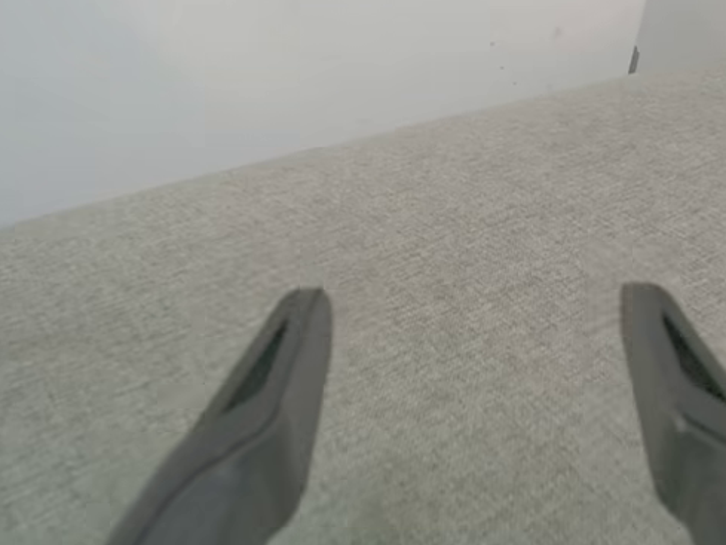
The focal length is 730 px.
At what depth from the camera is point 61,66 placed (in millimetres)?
357

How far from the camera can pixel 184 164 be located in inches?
16.47

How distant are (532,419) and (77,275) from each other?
0.135 m

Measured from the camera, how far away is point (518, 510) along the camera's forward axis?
0.493 feet

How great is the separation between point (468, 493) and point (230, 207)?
134 millimetres

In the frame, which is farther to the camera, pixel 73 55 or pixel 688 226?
pixel 73 55

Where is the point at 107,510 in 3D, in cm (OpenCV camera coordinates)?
(-4.9, 4.6, 15.8)

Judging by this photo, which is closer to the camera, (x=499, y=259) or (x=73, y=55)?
(x=499, y=259)

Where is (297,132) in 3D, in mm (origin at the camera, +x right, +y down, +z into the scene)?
(-39, -84, 446)

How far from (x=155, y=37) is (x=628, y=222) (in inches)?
10.11

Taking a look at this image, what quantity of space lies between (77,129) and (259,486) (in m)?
0.336

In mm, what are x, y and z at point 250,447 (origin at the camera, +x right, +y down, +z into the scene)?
(-11, 18, 82)

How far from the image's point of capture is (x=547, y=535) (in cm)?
14.6

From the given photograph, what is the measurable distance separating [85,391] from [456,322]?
0.292ft

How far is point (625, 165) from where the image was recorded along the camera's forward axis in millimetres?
263

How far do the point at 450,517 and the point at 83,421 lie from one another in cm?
8.4

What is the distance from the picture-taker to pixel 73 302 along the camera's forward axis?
213 mm

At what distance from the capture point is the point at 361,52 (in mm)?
437

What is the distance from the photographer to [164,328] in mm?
201

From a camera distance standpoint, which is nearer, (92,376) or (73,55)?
(92,376)

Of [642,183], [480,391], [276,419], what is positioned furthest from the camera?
[642,183]

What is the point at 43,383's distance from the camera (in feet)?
0.616

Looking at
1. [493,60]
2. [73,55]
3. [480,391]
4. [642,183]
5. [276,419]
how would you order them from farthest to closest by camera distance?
[493,60] > [73,55] > [642,183] > [480,391] > [276,419]
